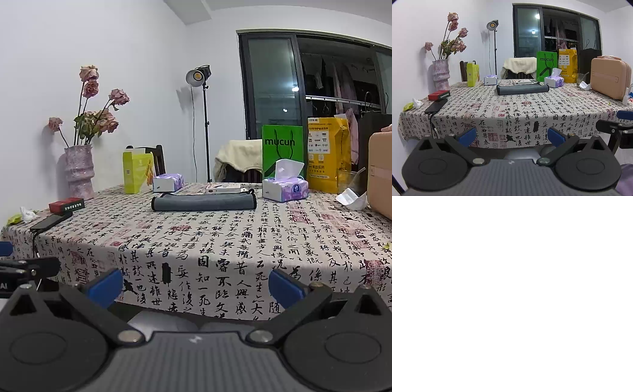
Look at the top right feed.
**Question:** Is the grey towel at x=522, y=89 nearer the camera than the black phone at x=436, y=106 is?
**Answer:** Nope.

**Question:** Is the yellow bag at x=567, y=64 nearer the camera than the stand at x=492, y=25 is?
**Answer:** Yep.

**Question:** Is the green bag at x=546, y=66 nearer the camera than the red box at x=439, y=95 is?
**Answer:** Nope.

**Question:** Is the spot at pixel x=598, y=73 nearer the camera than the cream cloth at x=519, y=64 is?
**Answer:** Yep.

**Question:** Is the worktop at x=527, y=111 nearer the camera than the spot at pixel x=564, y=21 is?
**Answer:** Yep.

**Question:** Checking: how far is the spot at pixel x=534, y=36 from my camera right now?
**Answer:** Around 218.9 cm.

